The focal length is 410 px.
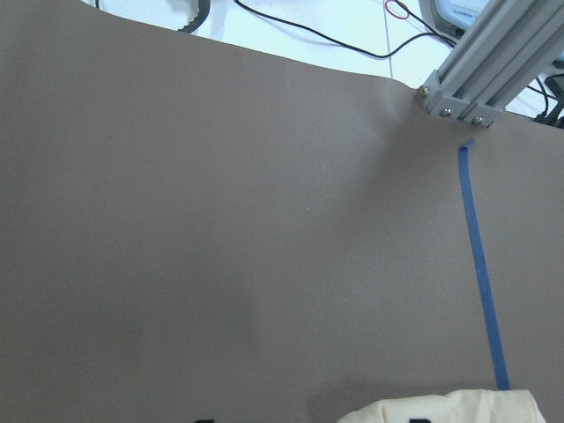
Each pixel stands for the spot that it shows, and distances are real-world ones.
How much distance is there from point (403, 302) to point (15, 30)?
0.336m

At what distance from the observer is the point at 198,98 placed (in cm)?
31.0

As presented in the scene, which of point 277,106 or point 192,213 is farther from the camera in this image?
point 277,106

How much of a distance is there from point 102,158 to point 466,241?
26.9 cm

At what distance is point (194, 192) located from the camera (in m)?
0.273

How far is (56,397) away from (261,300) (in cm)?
11.7

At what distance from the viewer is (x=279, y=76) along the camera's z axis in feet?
1.123

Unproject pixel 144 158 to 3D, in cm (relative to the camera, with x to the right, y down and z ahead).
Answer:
(-9.2, -3.7, 27.5)

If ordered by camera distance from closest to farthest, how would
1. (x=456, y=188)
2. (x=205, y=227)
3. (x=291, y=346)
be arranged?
1. (x=291, y=346)
2. (x=205, y=227)
3. (x=456, y=188)

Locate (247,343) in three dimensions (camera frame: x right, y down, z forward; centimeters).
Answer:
(-2.0, 7.5, 23.8)

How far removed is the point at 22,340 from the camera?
0.209m

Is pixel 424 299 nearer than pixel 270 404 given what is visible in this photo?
No

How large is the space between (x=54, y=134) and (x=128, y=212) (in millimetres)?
74

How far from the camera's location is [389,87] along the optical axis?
1.211 ft

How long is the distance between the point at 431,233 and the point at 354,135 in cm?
9.8

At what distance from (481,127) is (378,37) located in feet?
0.861

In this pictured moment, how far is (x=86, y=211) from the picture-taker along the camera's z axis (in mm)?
248

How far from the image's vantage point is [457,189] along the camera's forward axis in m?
0.337

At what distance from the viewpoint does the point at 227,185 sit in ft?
0.926

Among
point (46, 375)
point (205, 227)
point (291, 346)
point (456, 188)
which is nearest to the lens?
point (46, 375)

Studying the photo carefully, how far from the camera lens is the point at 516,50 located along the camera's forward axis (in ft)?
0.979

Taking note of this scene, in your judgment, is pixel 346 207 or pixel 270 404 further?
pixel 346 207

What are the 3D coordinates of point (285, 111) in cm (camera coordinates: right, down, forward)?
(0.2, -8.2, 32.6)
